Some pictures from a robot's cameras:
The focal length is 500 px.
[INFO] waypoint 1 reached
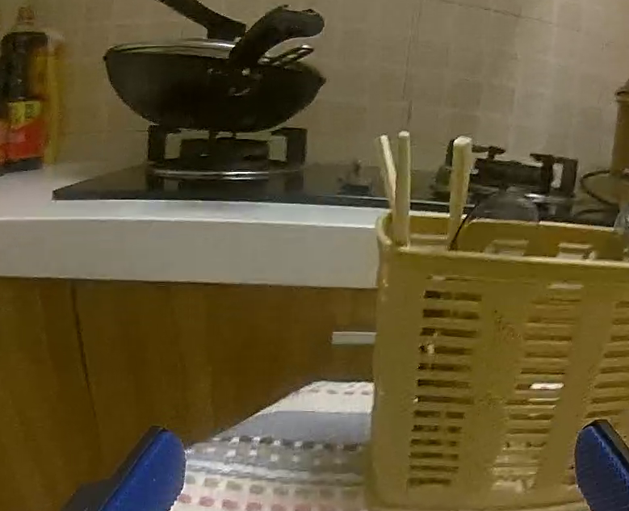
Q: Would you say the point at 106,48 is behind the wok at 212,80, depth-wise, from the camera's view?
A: yes
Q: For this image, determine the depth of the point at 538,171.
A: 64.0 centimetres, roughly.
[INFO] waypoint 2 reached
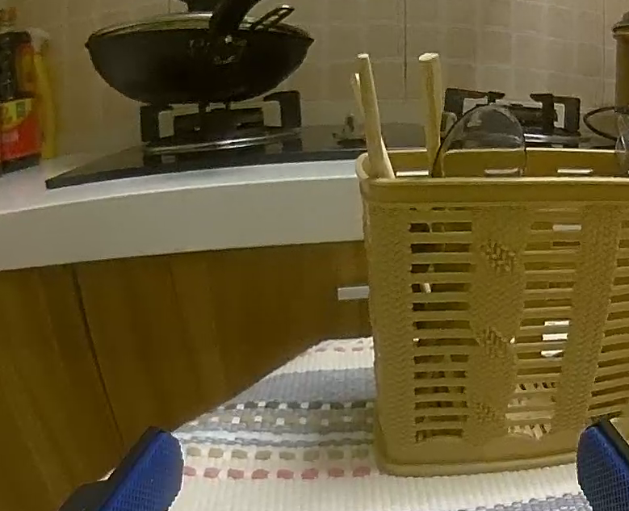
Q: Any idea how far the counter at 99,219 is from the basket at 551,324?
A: Around 32.4 centimetres, point to point.
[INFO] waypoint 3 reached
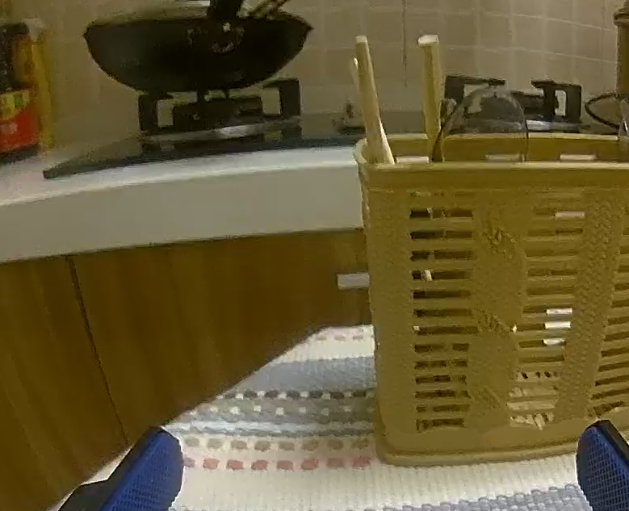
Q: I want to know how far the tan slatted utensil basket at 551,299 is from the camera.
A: About 18.2 centimetres.
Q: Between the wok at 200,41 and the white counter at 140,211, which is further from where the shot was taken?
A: The wok is farther.
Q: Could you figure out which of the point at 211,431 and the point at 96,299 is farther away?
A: That's the point at 96,299.
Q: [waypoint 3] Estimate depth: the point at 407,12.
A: About 85.3 centimetres from the camera.
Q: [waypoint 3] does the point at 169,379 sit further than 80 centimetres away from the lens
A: no
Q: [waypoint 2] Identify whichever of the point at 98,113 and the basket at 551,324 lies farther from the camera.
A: I'd go with the point at 98,113.
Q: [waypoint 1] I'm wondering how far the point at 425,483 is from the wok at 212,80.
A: Somewhere around 46.3 centimetres.
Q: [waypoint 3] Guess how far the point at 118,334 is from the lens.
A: That's 41.3 centimetres.
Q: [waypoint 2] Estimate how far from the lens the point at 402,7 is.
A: About 85.6 centimetres.
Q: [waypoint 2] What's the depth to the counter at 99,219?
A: The depth is 36.3 centimetres.
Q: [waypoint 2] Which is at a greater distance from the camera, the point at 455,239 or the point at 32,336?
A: That would be the point at 32,336.
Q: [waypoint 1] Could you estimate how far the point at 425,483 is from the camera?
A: Approximately 22.3 centimetres.
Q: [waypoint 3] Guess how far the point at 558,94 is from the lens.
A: Roughly 65.6 centimetres from the viewpoint.
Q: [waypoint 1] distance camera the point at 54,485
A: About 44.9 centimetres.
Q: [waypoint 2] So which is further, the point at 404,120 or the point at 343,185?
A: The point at 404,120 is the more distant one.
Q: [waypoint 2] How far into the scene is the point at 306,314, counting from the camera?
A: Close to 40.0 centimetres.
